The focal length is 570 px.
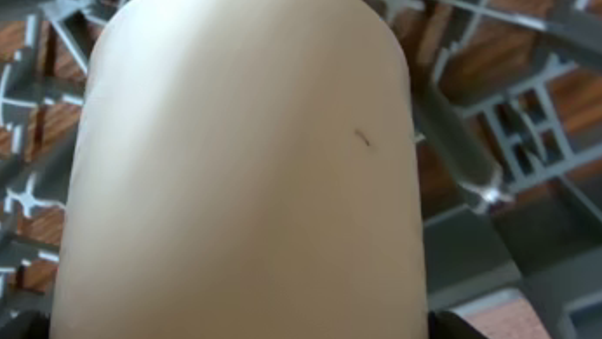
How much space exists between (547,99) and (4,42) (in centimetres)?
20.6

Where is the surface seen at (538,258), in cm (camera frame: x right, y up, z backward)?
(7.8, -2.9, -19.8)

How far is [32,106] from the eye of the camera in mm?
202

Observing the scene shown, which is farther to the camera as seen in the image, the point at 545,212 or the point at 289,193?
the point at 545,212

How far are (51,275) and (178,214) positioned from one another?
20.3cm

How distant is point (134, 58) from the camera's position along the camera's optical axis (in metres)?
0.10

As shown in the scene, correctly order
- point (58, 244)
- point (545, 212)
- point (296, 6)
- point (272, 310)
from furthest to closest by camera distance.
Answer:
point (58, 244)
point (545, 212)
point (296, 6)
point (272, 310)

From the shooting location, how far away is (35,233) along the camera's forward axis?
23.9 cm

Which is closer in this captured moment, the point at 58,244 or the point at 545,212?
the point at 545,212

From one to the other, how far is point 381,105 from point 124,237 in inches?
1.91

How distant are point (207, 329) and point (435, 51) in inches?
6.29

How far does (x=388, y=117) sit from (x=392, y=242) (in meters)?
0.02

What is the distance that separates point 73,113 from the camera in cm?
21.9

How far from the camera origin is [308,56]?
0.09 meters

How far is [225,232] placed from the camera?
7.8 cm

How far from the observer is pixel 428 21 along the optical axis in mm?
206

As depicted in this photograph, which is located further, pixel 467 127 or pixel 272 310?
pixel 467 127

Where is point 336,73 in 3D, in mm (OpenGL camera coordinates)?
(6, 16, -94)

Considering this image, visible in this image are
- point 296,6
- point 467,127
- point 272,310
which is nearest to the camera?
point 272,310

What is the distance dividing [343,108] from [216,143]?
0.02 m

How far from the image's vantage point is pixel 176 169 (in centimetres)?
8.2

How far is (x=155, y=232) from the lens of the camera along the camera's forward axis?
0.258 ft

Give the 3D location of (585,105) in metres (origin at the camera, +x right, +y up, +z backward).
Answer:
(0.104, 0.024, -0.219)
